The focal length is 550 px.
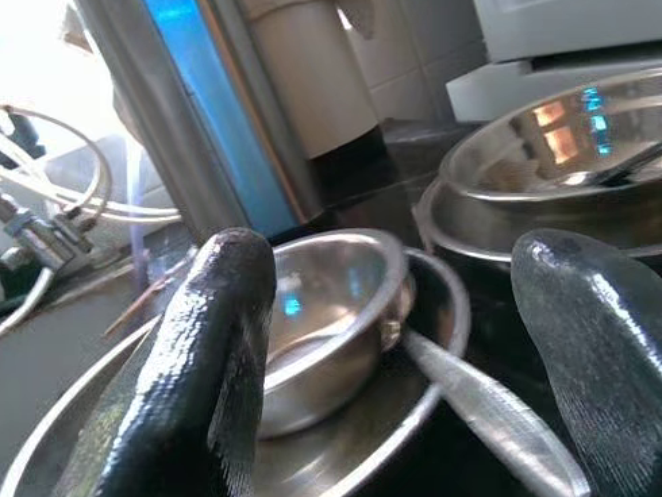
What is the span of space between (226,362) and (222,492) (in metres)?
0.015

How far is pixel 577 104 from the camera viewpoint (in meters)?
0.286

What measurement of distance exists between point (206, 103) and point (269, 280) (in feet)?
1.070

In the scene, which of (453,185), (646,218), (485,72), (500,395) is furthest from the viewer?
(485,72)

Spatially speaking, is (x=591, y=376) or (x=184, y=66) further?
(x=184, y=66)

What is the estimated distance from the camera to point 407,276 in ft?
0.693

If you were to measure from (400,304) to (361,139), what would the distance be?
0.369 m

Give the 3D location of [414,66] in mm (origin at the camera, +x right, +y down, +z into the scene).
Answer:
(112, -245, 709)

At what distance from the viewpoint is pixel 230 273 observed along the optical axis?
0.080m

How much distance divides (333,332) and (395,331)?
0.158 feet

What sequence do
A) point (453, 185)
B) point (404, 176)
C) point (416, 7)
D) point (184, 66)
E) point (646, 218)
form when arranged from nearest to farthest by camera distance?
point (646, 218)
point (453, 185)
point (184, 66)
point (404, 176)
point (416, 7)

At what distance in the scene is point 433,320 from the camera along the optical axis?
0.208 meters

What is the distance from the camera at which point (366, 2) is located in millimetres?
497

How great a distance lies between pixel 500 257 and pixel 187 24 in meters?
0.279

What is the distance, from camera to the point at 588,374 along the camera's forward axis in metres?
0.075

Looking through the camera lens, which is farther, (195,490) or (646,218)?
(646,218)

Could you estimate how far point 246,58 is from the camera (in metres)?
0.389

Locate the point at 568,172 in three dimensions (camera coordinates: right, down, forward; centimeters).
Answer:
(12.4, -4.0, 27.7)

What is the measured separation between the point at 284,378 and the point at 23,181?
452 millimetres

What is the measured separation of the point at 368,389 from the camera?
0.220 metres

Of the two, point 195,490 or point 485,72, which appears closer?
point 195,490

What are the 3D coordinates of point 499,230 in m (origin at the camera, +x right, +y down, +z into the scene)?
(0.078, -0.009, 0.246)

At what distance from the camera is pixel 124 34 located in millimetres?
373
